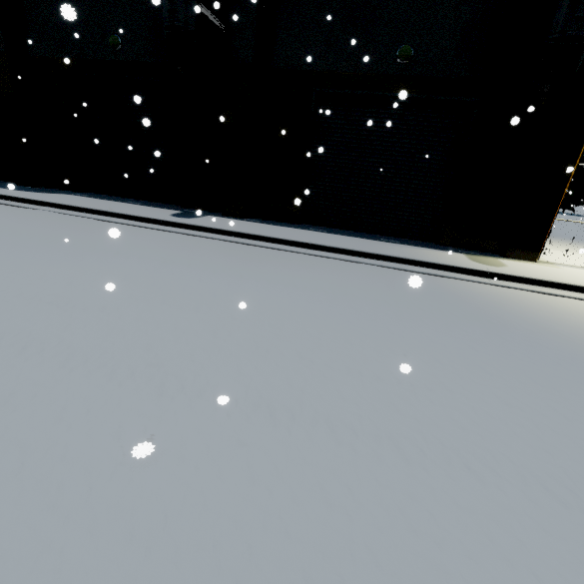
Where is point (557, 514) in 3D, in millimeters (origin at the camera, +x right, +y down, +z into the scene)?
(2178, 1832, 2632)

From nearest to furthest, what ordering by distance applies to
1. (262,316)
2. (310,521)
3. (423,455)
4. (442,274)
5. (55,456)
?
(310,521) < (55,456) < (423,455) < (262,316) < (442,274)

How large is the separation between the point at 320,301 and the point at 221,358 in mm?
2652

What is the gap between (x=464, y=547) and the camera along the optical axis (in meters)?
2.31

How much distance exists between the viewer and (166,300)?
552cm

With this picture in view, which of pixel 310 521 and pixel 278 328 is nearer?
pixel 310 521

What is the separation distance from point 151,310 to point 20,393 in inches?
82.9

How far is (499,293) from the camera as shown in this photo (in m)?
7.83

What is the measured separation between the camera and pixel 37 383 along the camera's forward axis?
337cm

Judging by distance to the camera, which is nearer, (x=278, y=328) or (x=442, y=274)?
(x=278, y=328)

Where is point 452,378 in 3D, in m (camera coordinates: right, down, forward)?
(2.14, 1.17, 4.28)

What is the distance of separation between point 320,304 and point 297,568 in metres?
4.32

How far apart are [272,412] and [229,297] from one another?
300 cm

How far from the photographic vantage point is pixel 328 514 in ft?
7.93

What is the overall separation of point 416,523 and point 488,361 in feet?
10.4

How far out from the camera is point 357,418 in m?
3.39

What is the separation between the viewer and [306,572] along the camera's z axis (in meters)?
2.07

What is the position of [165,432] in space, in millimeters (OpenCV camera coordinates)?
(-1189, 1322, 2964)

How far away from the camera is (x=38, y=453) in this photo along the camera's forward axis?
2625 mm

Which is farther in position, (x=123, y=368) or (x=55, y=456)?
(x=123, y=368)

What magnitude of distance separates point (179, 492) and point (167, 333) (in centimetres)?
248

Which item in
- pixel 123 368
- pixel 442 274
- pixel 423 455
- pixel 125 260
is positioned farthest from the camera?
pixel 442 274

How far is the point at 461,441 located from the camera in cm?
326
